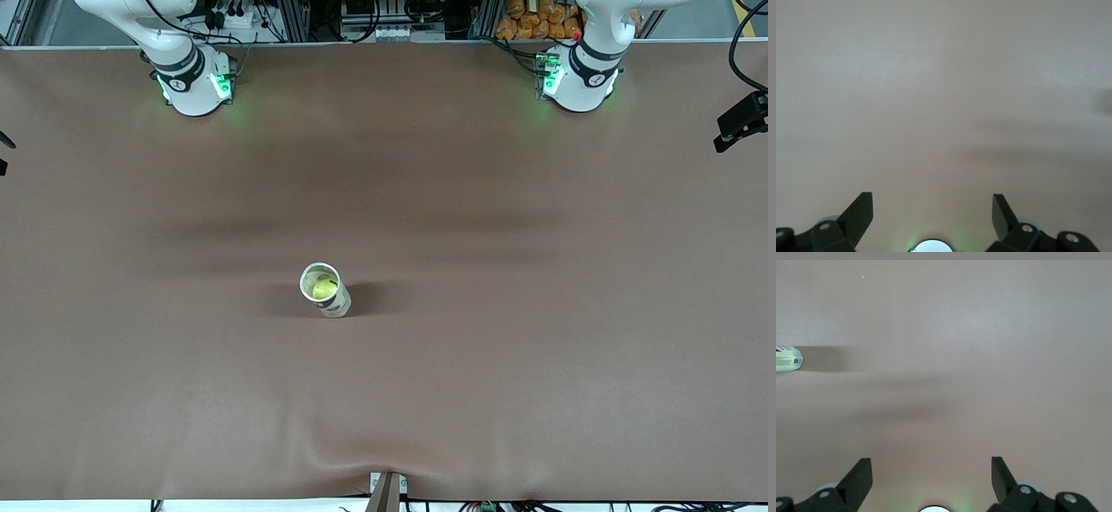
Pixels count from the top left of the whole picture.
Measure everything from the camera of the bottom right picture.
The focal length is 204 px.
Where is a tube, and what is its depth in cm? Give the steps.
Pixel: (787, 358)
Edge pixels: (789, 346), (789, 371)
Apparent size = 371 − 346 = 25 px
True size ≈ 7.1 cm
Distance from the camera = focal length × true size / apparent size = 204 × 7.1 / 25 = 57.9 cm
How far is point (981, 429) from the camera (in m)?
0.656
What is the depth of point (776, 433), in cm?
66.5
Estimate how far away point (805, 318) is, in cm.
59.6
